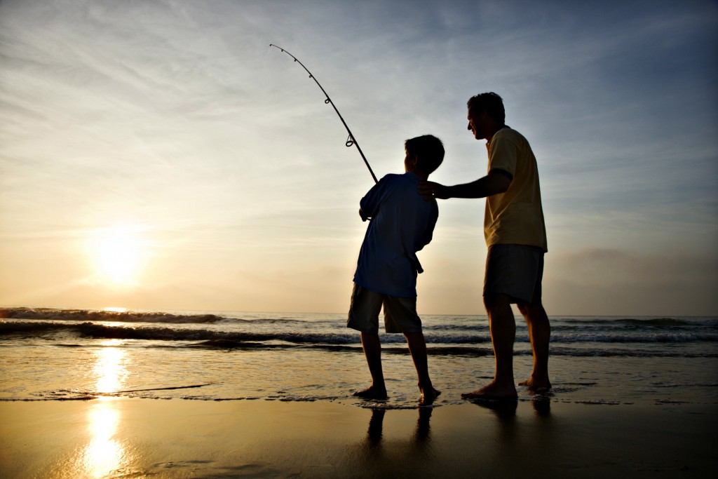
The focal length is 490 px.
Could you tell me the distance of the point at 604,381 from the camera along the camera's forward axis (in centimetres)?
398

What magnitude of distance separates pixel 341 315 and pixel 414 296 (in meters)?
24.5

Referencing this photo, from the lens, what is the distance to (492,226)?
10.2 ft

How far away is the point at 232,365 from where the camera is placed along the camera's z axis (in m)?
4.78

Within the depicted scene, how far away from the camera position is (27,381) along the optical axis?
11.5 ft

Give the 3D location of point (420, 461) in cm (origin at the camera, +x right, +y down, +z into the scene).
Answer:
(21, 78, 171)

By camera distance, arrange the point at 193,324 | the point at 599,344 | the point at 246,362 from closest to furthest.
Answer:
1. the point at 246,362
2. the point at 599,344
3. the point at 193,324

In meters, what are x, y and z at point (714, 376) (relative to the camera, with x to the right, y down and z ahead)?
(3.07, 1.19, 4.21)

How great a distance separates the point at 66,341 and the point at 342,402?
299 inches

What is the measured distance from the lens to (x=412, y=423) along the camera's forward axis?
2.35 meters

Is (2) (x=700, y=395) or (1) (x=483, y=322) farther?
(1) (x=483, y=322)

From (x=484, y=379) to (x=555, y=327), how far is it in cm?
1455

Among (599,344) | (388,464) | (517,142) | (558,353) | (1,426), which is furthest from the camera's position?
(599,344)

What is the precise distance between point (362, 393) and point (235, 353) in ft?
10.9

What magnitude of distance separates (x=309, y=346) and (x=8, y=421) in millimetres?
5490

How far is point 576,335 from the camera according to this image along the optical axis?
11.9 metres

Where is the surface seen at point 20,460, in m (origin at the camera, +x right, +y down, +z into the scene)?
(-1.17, 0.77, 1.69)

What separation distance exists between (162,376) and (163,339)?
629 cm

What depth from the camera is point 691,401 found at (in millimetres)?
3006

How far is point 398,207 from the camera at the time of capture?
10.1 ft

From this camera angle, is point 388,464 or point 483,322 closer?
point 388,464

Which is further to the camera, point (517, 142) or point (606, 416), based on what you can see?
point (517, 142)

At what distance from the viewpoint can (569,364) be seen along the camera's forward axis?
209 inches
